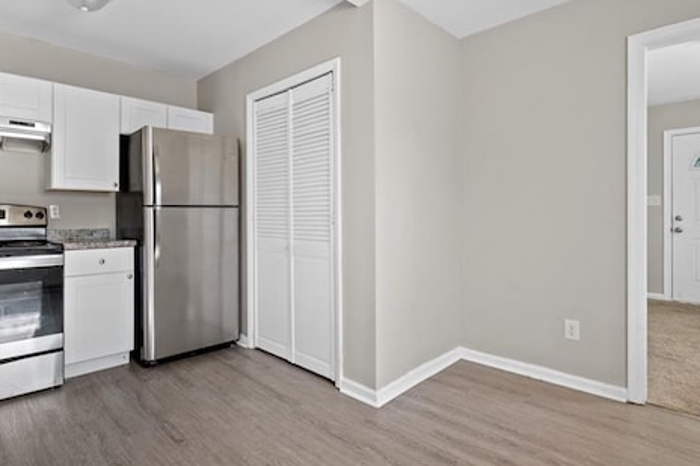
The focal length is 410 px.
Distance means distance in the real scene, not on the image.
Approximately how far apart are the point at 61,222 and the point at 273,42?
7.29 ft

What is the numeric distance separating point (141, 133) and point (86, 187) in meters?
0.59

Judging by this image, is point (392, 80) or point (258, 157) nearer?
point (392, 80)

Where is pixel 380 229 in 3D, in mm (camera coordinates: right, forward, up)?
(173, 2547, 25)

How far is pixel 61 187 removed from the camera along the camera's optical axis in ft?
8.98

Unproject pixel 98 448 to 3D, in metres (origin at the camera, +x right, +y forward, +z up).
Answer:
(-1.21, 1.88, -1.04)

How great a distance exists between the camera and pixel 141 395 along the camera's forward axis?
2.44 m

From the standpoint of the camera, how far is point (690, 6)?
2.40 metres

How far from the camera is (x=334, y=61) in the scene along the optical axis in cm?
264

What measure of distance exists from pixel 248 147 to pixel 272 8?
109 centimetres

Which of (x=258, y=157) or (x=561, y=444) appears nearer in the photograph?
(x=561, y=444)

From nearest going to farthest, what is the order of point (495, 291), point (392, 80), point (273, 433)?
point (273, 433)
point (392, 80)
point (495, 291)

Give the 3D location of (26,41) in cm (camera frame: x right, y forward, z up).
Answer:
(-250, 280, 148)

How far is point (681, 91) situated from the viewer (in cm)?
497

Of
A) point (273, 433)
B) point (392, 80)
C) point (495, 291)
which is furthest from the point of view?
point (495, 291)

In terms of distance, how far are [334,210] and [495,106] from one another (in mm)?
1477

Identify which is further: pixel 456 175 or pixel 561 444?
pixel 456 175

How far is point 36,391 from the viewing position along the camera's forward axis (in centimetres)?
238

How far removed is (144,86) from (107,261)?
176 cm

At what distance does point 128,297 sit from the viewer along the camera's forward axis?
9.40 ft

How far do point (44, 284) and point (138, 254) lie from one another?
66 centimetres

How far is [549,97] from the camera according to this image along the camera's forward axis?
113 inches

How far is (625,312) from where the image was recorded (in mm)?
2675
